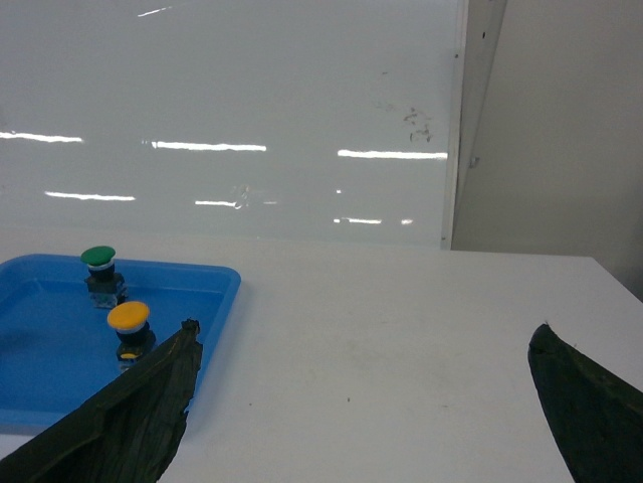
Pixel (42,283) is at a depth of 55 cm.
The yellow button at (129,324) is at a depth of 39 cm.
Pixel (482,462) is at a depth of 37 cm.
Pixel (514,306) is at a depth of 58 cm.
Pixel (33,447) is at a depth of 6 cm.
